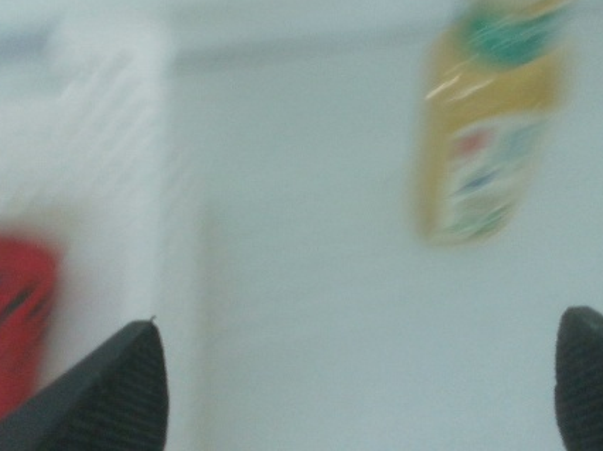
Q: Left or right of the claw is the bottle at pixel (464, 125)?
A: It's right for the bottle at pixel (464, 125).
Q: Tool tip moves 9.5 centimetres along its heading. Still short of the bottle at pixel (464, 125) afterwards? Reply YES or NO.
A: YES
